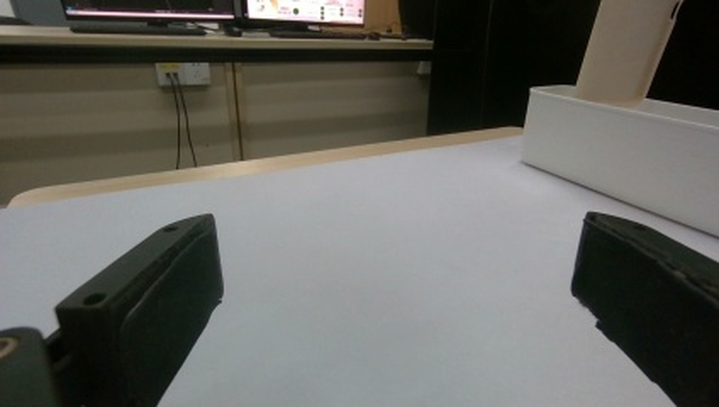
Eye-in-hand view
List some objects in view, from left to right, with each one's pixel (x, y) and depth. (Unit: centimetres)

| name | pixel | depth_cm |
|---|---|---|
| black keyboard | [78, 29] | 120.8 |
| white power outlet | [187, 73] | 126.6 |
| black keyboard | [280, 34] | 153.9 |
| beige cardboard object | [628, 41] | 39.9 |
| white rectangular box | [662, 158] | 34.9 |

